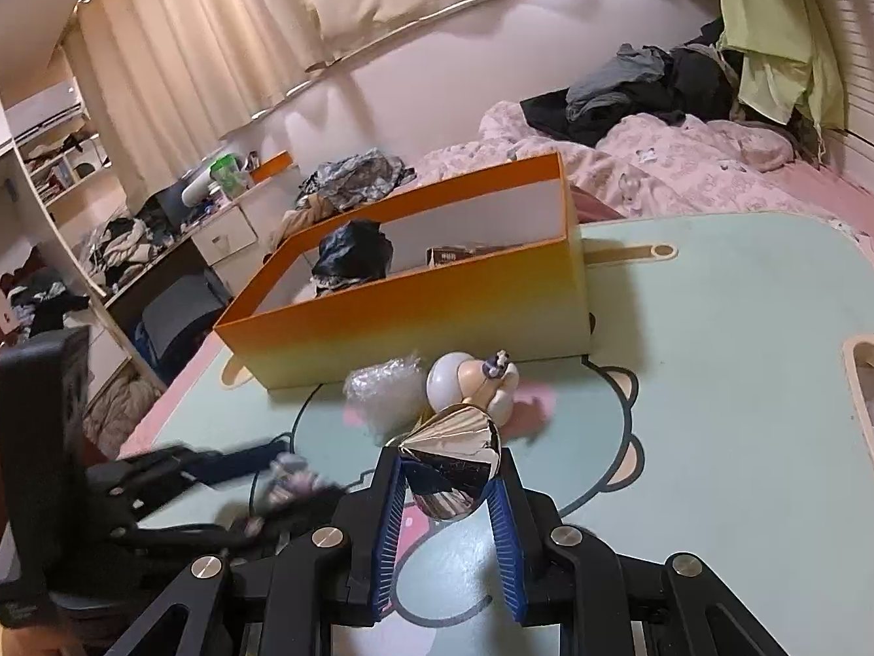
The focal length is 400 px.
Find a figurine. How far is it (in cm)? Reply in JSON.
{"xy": [460, 378], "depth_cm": 16.7}
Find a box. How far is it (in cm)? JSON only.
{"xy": [518, 299], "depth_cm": 17.2}
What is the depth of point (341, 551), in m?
0.068
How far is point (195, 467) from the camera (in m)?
0.169
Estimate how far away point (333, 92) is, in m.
1.272
